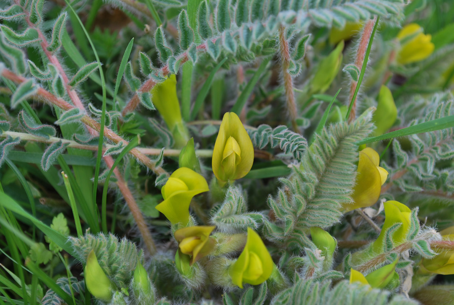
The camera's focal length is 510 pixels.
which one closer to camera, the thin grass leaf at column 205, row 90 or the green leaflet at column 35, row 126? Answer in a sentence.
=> The green leaflet sits closer.
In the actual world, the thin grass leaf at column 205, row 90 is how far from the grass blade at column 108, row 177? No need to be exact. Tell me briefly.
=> About 2 in apart.
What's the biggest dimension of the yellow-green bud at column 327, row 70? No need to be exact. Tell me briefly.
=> Probably 1 in.
